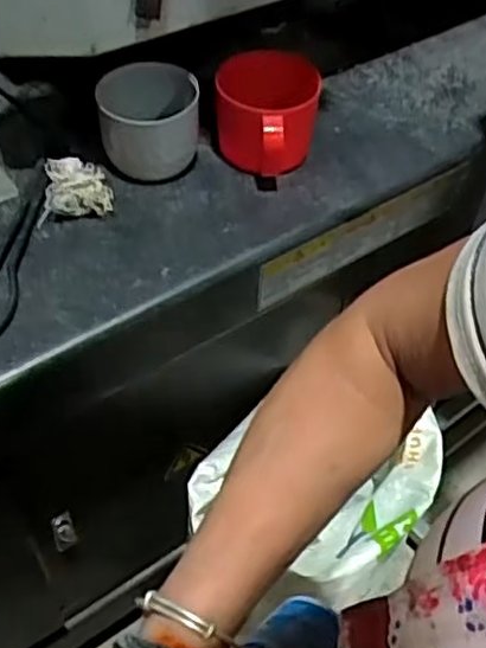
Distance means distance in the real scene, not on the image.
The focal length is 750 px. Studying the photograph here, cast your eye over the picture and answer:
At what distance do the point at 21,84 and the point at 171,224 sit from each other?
33.8 cm

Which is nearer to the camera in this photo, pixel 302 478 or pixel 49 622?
pixel 302 478

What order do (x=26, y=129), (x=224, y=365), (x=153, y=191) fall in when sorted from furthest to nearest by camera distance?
(x=224, y=365) → (x=26, y=129) → (x=153, y=191)

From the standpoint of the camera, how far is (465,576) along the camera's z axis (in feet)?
0.79

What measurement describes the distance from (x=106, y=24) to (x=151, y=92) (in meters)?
0.20

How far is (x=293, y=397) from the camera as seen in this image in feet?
1.24

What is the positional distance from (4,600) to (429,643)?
2.814ft

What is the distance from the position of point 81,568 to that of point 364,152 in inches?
26.72

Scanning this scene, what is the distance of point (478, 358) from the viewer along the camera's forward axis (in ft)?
1.02

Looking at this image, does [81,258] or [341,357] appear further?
[81,258]

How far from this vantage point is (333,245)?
84.1 cm

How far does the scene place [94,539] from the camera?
1.03m

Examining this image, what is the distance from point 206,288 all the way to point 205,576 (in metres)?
0.42

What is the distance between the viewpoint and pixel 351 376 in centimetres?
37.8

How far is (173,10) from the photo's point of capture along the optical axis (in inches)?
29.46

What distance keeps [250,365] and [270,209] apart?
306mm

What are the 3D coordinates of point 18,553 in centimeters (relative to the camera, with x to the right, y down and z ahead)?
(-28.3, 28.9, 92.1)

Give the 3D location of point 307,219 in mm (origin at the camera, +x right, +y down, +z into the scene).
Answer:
(67, -107, 803)

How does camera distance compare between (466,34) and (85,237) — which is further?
(466,34)

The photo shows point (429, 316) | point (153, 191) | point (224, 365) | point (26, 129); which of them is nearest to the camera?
point (429, 316)

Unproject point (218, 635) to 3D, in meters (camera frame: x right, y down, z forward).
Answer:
(-0.011, 0.148, 0.344)

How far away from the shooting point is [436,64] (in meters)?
1.01

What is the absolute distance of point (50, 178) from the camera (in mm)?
799
